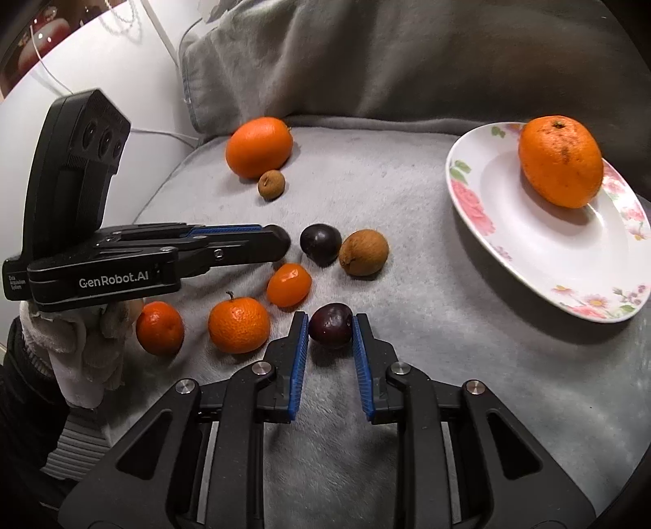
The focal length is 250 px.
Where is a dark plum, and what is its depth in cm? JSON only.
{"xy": [330, 324], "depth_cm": 11.4}
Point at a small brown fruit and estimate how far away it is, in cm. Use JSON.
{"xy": [365, 250], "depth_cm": 13.5}
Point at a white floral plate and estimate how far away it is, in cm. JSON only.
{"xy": [500, 206], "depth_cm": 13.8}
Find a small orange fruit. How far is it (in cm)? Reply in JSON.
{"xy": [261, 145], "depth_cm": 22.4}
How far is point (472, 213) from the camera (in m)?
0.119
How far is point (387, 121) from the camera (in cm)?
24.5
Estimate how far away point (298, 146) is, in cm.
27.0
